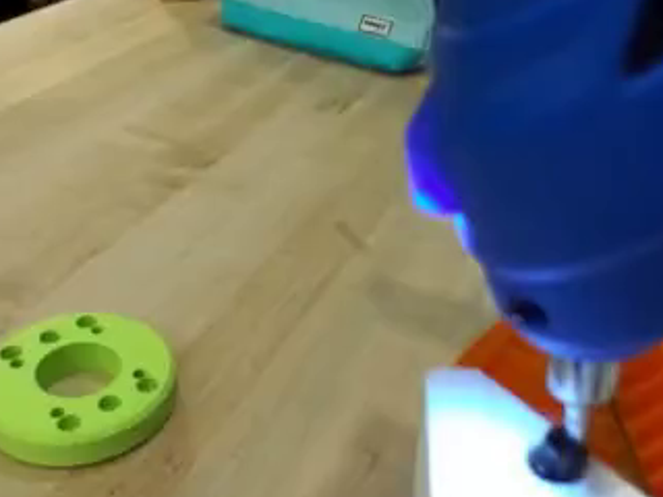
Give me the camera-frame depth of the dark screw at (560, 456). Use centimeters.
about 8.9 cm
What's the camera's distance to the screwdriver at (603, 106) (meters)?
about 0.073 m
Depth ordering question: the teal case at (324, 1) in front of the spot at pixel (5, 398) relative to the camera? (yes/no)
no
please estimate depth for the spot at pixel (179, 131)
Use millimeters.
about 573 mm
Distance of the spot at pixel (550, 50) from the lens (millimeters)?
about 73 mm
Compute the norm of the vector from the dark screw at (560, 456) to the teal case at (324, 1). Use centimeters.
about 65.6 cm
